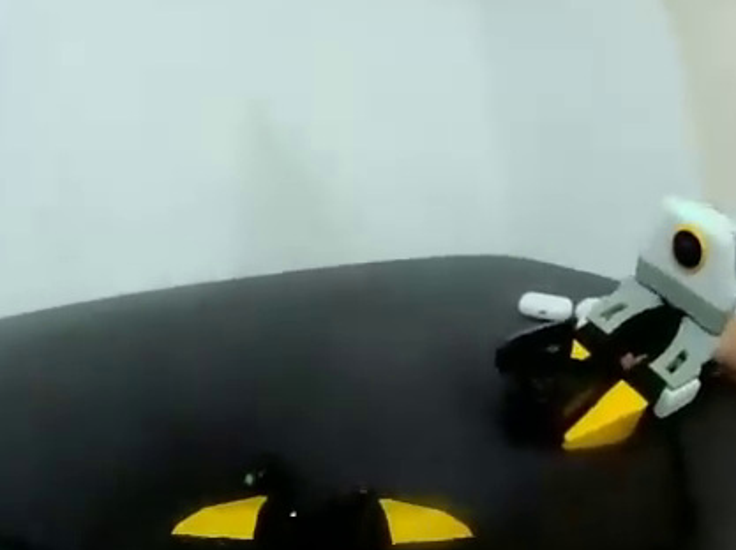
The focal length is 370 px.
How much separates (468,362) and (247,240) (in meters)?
0.501

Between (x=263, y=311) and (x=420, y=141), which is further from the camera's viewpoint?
(x=420, y=141)

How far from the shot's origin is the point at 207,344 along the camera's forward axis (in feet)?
0.989

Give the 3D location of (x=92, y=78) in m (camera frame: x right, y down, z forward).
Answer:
(-0.462, -0.378, 0.461)

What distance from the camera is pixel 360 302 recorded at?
43.5 centimetres

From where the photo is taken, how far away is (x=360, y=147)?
70.7cm

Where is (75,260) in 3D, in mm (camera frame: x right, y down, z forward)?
(-508, -47, 510)

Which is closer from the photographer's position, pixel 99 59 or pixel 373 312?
pixel 373 312

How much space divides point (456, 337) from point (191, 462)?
23.5 centimetres

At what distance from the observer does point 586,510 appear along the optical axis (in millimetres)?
110

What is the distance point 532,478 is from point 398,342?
18.0 centimetres

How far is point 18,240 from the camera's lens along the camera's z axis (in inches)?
17.62

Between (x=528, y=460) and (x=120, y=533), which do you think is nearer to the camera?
(x=120, y=533)

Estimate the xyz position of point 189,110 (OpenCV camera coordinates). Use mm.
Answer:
(-299, -303, 559)

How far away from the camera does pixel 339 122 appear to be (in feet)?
2.236

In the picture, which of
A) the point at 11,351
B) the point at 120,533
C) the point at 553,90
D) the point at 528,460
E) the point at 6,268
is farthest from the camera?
the point at 553,90

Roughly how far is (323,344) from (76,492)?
22.0cm

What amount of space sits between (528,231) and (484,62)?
17.02 inches

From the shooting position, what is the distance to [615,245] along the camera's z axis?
62.0 cm

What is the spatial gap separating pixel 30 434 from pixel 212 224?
514 millimetres

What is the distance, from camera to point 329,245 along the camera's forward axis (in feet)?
2.357

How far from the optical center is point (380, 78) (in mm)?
697

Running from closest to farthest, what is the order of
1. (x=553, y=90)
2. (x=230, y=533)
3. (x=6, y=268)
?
(x=230, y=533)
(x=6, y=268)
(x=553, y=90)
